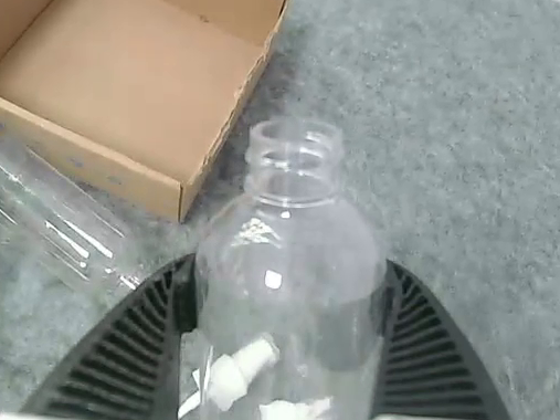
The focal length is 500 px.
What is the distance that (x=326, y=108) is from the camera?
13.67 inches

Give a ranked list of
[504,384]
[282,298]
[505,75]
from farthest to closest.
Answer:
[505,75] → [504,384] → [282,298]

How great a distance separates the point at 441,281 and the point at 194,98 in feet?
0.651

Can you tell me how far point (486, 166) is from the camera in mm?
351

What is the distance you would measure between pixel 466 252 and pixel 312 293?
238 mm

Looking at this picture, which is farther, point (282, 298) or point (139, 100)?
point (139, 100)

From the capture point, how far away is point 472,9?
40.9 centimetres

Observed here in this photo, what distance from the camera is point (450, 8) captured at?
15.97 inches

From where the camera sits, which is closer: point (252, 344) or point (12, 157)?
point (252, 344)

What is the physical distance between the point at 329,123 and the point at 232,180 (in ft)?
0.269

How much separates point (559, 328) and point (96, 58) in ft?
1.132

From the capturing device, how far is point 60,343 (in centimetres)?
26.2

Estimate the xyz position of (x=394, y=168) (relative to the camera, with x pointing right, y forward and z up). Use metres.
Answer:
(0.078, 0.338, 0.028)

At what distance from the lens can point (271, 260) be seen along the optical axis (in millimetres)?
114

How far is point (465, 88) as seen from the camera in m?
0.375

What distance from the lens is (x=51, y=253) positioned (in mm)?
279

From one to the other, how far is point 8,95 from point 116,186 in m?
0.103

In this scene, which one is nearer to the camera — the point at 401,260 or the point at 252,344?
the point at 252,344

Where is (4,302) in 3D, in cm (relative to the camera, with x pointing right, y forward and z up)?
(-14.5, 26.6, -4.9)

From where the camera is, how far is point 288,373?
0.119 m

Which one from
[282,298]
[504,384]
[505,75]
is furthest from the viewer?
[505,75]

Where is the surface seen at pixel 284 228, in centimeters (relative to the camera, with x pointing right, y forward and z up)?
(0.1, 11.5, -0.4)

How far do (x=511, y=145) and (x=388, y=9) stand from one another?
5.65 inches
